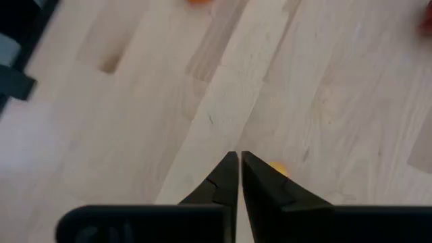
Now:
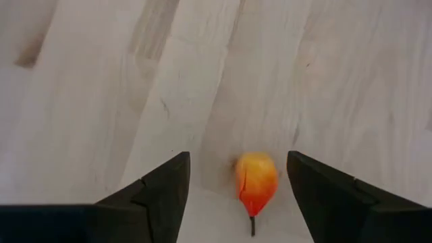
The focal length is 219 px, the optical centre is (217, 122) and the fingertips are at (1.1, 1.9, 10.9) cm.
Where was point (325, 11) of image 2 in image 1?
[341, 63]
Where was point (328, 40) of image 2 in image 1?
[340, 87]
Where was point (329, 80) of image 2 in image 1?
[336, 117]
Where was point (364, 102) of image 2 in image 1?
[361, 138]
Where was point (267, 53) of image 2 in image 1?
[293, 89]
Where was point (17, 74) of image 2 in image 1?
[98, 76]
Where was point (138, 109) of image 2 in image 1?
[188, 119]
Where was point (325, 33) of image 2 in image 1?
[339, 81]
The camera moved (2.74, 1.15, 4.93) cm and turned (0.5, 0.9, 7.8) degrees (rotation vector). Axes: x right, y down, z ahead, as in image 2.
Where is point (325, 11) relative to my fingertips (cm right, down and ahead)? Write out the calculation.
Match in image 1: (341, 63)
Lens distortion: small
Without the rotation = (341, 63) rotated by (-0.5, -0.9, -7.8) degrees = (327, 50)
Shift in y = 50 - 11 = 39 px
Pixels from centre = 50 - 122 = -72 px
Depth = (focal length × move down - pixels from centre × move ahead) / shift = (219 × 1.15 - (-72) × 4.93) / 39 = (251.85 - (-354.96)) / 39 = 606.81 / 39 = 15.6 cm
Right of the camera = (x - centre x) × depth / focal length = (325 - 217) × 15.6 / 219 = 7.7 cm
Down from the camera = (y - centre y) × depth / focal length = (11 - 122) × 15.6 / 219 = -7.9 cm
Offset = (right, down, depth) - fingertips = (7.7, -7.9, 15.6) - (1.1, 1.9, 10.9) = (6.6, -9.8, 4.7) cm
Between the fingers? no
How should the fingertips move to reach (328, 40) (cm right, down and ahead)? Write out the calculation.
Match in image 1: (340, 87)
Lens distortion: small
Without the rotation = (340, 87) rotated by (-0.5, -0.9, -7.8) degrees = (330, 73)
Shift in y = 73 - 40 = 33 px
Pixels from centre = 73 - 122 = -49 px
Depth = (focal length × move down - pixels from centre × move ahead) / shift = (219 × 1.15 - (-49) × 4.93) / 33 = (251.85 - (-241.57)) / 33 = 493.42 / 33 = 15.0 cm
Right of the camera = (x - centre x) × depth / focal length = (328 - 217) × 15.0 / 219 = 7.6 cm
Down from the camera = (y - centre y) × depth / focal length = (40 - 122) × 15.0 / 219 = -5.6 cm
Offset = (right, down, depth) - fingertips = (7.6, -5.6, 15.0) - (1.1, 1.9, 10.9) = (6.5, -7.5, 4.1) cm
Between the fingers? no
